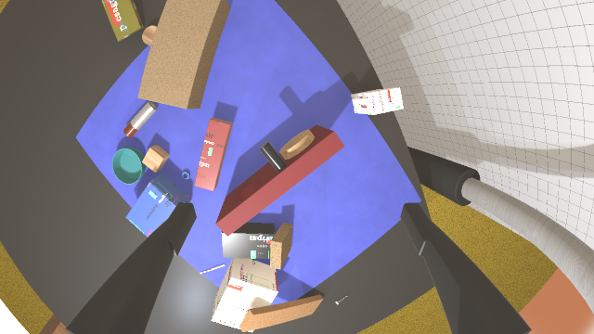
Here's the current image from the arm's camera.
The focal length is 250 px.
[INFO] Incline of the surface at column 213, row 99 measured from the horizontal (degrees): 0
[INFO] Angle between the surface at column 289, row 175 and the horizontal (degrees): 0
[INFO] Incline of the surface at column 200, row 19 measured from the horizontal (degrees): 0
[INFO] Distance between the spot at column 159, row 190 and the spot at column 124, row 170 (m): 0.11
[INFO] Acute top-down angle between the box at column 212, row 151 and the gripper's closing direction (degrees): 72
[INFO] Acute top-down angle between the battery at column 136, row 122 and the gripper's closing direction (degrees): 38
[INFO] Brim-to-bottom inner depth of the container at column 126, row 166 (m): 0.02
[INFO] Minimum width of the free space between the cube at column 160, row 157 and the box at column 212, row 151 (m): 0.06
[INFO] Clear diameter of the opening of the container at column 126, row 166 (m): 0.06
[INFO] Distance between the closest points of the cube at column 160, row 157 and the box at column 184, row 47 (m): 0.08
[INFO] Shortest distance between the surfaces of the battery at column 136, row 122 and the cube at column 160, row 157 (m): 0.04
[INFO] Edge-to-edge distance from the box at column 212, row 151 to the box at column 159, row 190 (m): 0.04
